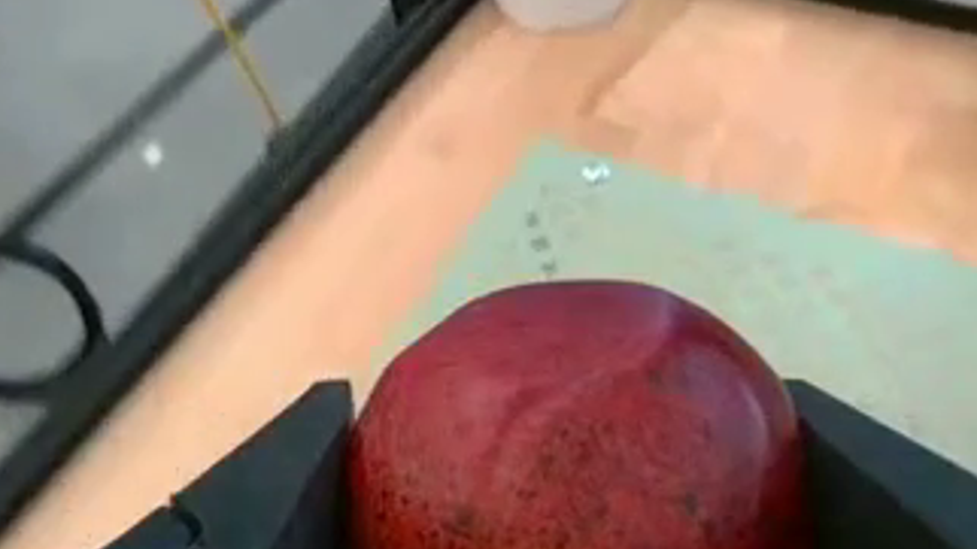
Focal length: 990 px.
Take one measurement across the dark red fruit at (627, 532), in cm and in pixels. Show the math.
Physical size ≈ 4.2 cm
Opposite edges: (350, 532), (808, 532)
Apparent size = 808 − 350 = 458 px
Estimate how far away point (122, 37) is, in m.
2.377
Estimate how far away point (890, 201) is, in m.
0.533
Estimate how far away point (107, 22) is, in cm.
242.6
